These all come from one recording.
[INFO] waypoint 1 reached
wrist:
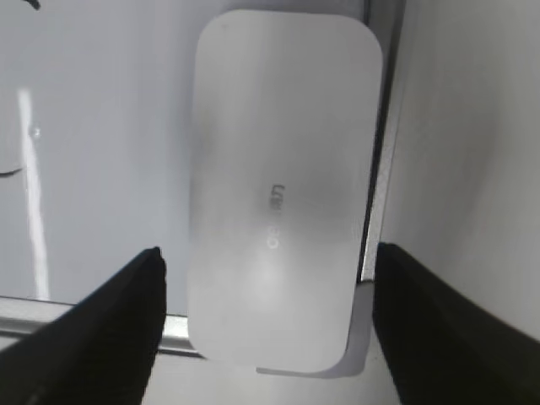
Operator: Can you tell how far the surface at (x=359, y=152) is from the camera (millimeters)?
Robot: around 145 mm
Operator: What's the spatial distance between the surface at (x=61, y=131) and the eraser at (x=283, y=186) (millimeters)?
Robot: around 100 mm
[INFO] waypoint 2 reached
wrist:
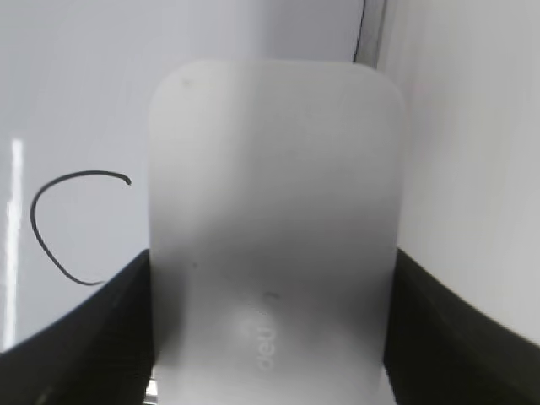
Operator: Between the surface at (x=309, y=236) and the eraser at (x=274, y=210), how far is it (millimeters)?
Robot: around 10 mm
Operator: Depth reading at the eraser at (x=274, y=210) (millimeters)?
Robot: around 98 mm
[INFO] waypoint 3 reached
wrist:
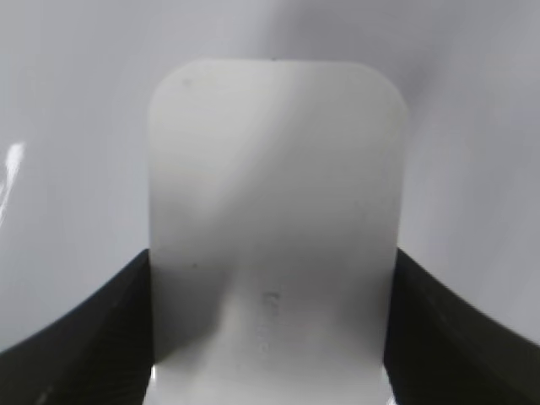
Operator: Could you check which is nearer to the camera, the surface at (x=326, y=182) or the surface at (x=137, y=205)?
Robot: the surface at (x=326, y=182)
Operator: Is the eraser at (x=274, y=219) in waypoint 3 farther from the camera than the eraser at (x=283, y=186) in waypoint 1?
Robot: no
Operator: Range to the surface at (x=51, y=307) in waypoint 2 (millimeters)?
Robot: around 276 mm
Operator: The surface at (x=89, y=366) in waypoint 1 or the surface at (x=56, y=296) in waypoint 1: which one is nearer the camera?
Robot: the surface at (x=89, y=366) in waypoint 1
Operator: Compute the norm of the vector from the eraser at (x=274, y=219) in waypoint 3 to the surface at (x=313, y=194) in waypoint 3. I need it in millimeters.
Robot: around 11 mm
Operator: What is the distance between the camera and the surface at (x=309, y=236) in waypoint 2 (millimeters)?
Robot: around 99 mm
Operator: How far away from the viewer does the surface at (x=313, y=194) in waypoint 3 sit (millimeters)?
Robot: around 98 mm
